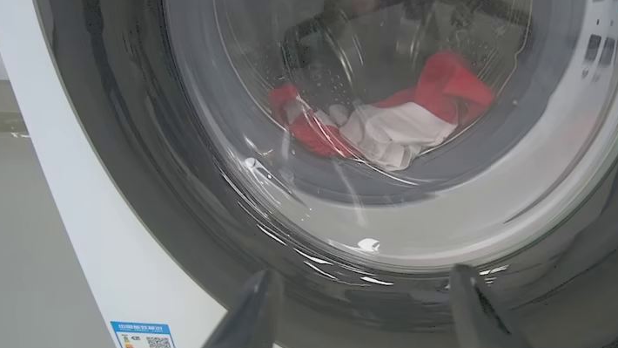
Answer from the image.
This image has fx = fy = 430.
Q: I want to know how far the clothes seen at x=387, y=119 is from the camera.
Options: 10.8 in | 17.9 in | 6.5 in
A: 17.9 in
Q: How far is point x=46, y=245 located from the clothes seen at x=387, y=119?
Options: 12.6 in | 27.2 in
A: 27.2 in
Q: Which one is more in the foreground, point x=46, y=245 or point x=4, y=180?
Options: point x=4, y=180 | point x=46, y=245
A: point x=46, y=245
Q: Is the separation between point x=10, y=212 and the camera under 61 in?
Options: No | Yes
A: Yes
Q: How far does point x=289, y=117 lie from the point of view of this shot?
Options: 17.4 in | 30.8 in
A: 17.4 in
